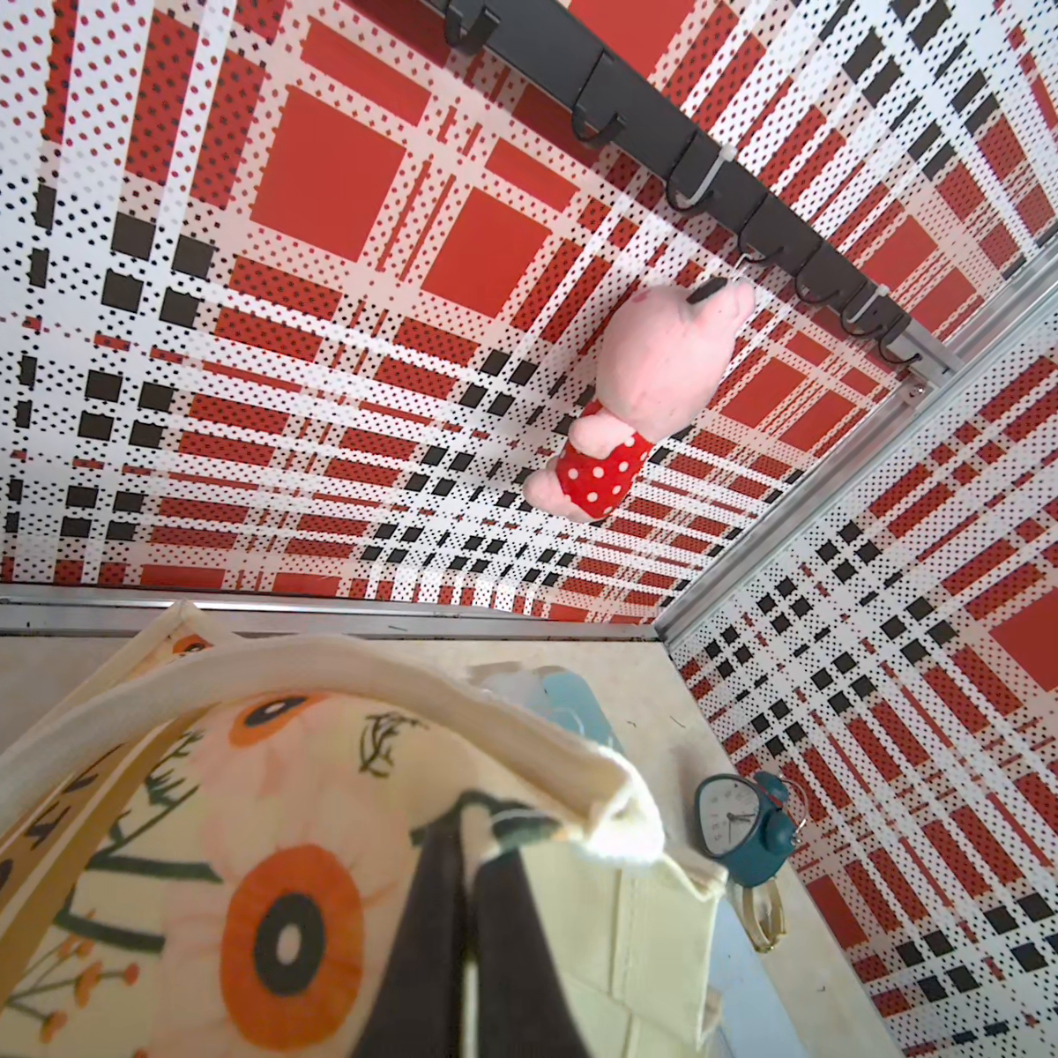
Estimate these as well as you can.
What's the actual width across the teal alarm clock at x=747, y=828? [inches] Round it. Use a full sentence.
The estimated width of the teal alarm clock at x=747, y=828 is 4 in.
